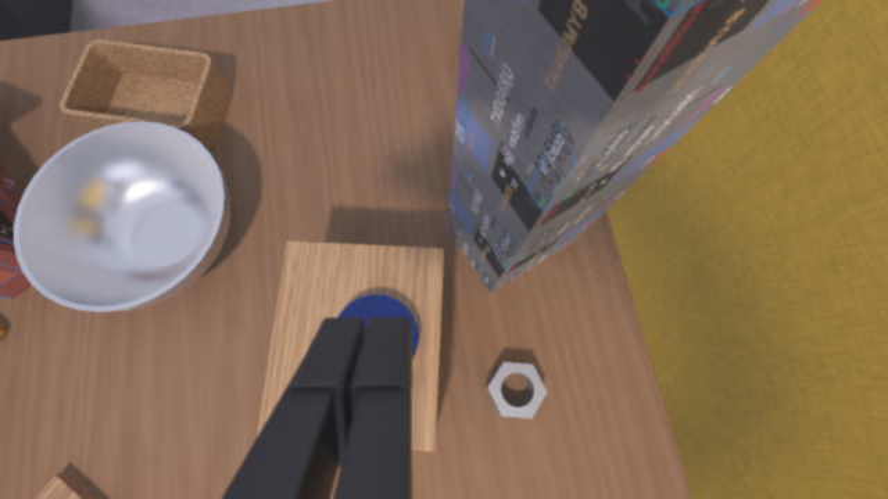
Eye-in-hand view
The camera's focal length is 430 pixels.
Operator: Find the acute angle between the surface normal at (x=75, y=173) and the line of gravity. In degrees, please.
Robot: 71 degrees.
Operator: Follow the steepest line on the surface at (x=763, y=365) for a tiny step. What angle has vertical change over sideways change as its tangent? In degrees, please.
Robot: 90 degrees.
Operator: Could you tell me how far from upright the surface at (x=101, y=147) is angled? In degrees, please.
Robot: 14 degrees.
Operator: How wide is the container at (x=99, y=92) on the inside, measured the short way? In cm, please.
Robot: 5.6 centimetres.
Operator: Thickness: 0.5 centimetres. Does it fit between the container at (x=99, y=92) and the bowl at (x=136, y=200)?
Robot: Yep.
